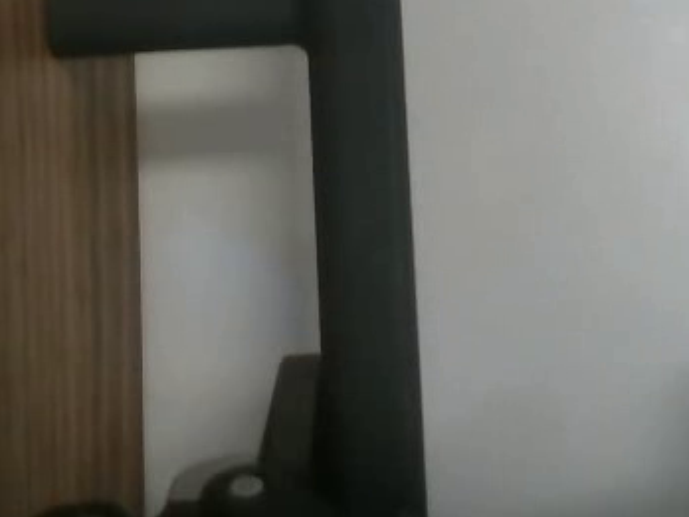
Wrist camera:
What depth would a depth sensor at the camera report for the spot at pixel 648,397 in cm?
24.5
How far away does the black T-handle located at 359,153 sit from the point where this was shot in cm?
16.1
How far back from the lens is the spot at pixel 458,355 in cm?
24.9
